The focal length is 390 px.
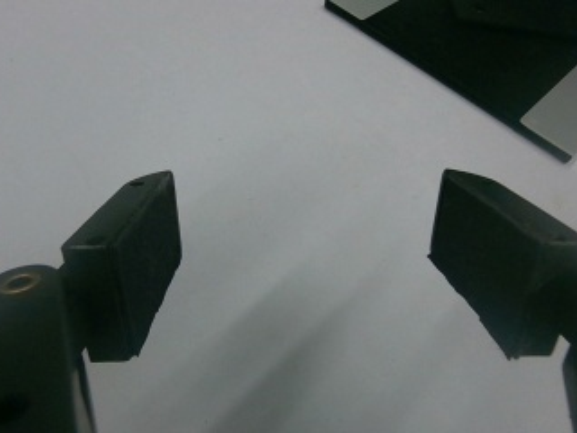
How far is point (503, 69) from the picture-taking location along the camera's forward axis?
0.23 m

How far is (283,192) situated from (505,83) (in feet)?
0.49

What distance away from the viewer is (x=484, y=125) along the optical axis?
0.20 meters

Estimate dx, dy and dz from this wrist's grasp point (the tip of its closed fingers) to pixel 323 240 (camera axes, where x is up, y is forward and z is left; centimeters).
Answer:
(-1.4, 4.9, -1.1)

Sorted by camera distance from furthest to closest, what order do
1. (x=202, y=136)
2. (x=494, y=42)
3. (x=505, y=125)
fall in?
(x=494, y=42)
(x=505, y=125)
(x=202, y=136)

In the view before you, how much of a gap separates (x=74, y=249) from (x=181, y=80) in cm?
15.4

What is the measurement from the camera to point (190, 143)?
17.9 cm

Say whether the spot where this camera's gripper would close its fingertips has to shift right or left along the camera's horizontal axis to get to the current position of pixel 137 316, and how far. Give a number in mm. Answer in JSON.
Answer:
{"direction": "left", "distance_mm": 34}

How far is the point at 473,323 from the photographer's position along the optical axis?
0.471 feet

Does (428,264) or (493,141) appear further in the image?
(493,141)

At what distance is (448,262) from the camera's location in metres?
0.10

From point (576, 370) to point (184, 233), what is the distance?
0.413 ft

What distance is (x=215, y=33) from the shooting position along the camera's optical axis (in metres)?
0.23

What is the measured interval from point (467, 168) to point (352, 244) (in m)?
0.07

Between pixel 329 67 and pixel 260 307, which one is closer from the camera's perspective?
pixel 260 307

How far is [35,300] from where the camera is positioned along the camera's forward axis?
0.216 feet

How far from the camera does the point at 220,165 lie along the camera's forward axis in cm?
17.4

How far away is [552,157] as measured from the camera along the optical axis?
19.5 cm

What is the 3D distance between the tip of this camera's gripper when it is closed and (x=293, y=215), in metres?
0.06

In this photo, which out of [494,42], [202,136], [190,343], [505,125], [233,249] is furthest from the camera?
[494,42]

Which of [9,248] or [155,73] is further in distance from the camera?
[155,73]

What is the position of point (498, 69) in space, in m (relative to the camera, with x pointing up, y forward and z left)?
(0.085, 0.226, -0.121)

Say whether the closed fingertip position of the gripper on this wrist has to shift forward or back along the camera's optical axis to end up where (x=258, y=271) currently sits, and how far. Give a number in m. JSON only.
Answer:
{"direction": "forward", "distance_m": 0.040}

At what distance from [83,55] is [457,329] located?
0.22 m

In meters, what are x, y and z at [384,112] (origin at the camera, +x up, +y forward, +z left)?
(0.053, 0.202, -0.050)

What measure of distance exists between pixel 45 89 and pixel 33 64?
0.02 m

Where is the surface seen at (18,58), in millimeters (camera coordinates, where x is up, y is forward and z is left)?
(83, 201, 141)
